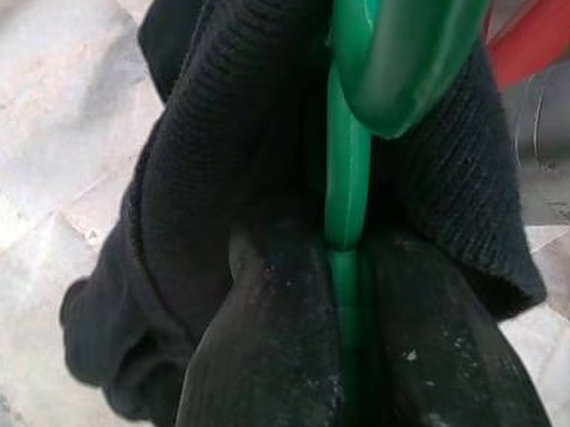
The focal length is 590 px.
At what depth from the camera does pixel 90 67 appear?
0.88 meters

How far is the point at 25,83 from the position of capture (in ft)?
2.81

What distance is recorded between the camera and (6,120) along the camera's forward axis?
83.3cm

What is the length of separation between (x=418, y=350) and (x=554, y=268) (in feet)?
3.15

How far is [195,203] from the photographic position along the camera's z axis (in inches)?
4.16

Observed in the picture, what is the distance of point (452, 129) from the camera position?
0.251 feet

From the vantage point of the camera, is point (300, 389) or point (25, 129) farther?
point (25, 129)

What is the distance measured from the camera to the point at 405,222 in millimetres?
83

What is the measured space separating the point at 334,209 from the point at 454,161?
0.02 metres

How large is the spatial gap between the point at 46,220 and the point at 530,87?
0.67 m

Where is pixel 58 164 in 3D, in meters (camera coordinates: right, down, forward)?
(-0.320, -0.068, 0.828)

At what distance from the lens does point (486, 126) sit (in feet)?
0.26

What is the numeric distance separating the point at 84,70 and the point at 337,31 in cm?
89.1

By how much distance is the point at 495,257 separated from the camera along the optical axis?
0.08 meters

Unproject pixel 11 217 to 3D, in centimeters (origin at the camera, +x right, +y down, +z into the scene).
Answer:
(-36.9, 0.6, 79.2)

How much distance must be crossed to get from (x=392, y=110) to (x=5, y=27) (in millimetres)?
958

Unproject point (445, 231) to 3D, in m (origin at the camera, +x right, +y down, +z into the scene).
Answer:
(0.022, 0.002, 0.080)

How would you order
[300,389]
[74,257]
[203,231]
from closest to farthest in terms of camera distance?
[300,389] < [203,231] < [74,257]

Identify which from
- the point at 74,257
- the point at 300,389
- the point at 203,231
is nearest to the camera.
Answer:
the point at 300,389

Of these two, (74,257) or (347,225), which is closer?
(347,225)

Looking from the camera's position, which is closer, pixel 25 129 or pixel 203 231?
pixel 203 231

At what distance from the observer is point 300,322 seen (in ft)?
0.21

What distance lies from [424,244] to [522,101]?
0.28m
